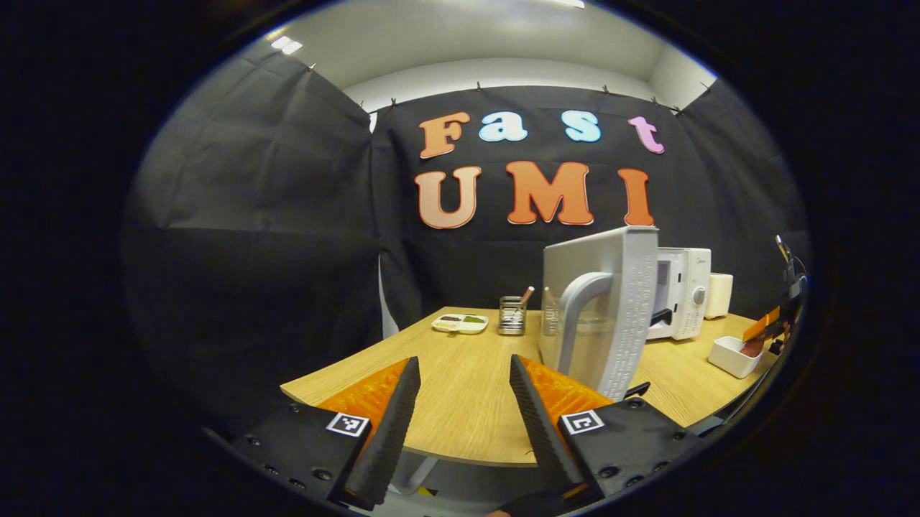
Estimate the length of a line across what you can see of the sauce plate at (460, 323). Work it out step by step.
True size ≈ 17.0 cm
Opposite edges: (431, 324), (488, 324)
Apparent size = 488 − 431 = 57 px
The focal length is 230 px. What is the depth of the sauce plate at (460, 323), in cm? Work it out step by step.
Distance = focal length × true size ÷ apparent size = 230 × 17.0 ÷ 57 = 68.6 cm
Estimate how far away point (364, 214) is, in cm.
98.4
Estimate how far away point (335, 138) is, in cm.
79.7
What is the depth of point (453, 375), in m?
0.361
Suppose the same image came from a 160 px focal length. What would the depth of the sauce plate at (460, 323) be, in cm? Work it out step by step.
Distance = focal length × true size ÷ apparent size = 160 × 17.0 ÷ 57 = 47.7 cm
